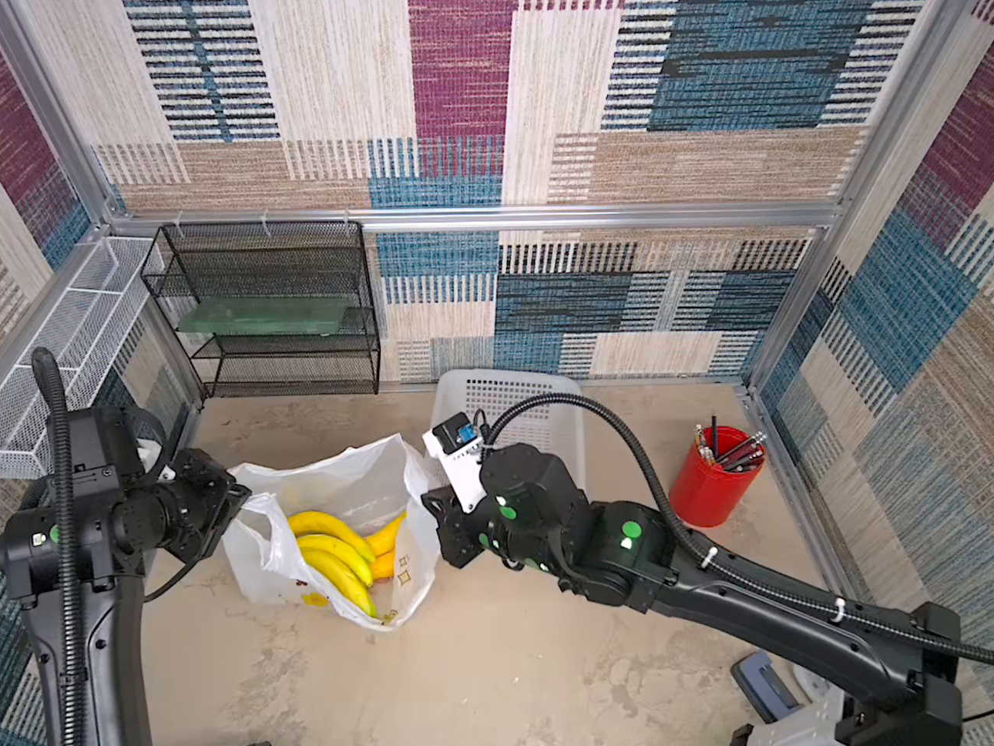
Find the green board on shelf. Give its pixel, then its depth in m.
(270, 317), 0.963 m
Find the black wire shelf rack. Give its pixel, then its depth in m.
(267, 281), 1.197 m
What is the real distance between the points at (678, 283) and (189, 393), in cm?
100.5
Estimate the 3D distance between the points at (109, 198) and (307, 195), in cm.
31.1
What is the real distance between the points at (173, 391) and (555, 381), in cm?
77.4
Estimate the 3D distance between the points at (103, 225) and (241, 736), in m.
0.81
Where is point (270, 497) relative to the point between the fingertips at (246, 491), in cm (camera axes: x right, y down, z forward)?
2.8, 0.7, -0.3
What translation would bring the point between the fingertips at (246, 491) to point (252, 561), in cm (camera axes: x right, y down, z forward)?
-0.2, 8.5, 2.3
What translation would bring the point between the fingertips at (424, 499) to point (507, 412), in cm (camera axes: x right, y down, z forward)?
8.5, -9.4, -12.7
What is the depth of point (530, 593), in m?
0.94
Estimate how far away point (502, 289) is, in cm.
110.3
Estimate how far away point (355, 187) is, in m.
0.94
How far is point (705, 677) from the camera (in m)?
0.86
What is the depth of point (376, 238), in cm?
100.8
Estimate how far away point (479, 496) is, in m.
0.60
